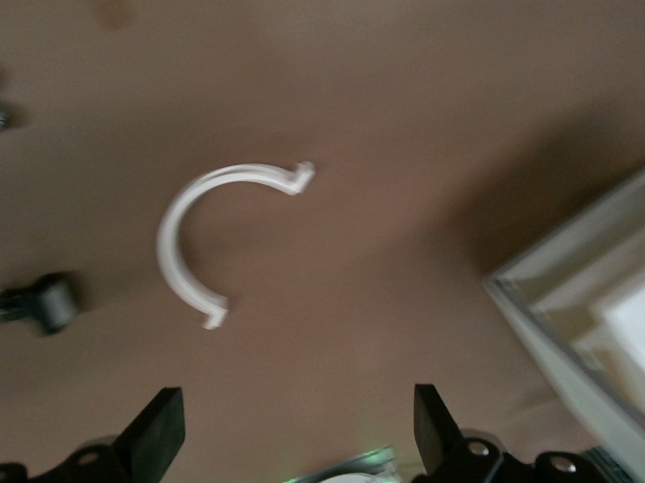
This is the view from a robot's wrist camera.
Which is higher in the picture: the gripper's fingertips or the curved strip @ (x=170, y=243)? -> the curved strip @ (x=170, y=243)
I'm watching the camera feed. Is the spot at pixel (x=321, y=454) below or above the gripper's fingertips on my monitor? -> below
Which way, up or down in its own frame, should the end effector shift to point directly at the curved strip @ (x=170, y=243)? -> up
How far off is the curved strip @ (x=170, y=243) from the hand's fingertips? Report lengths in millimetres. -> ~255 millimeters
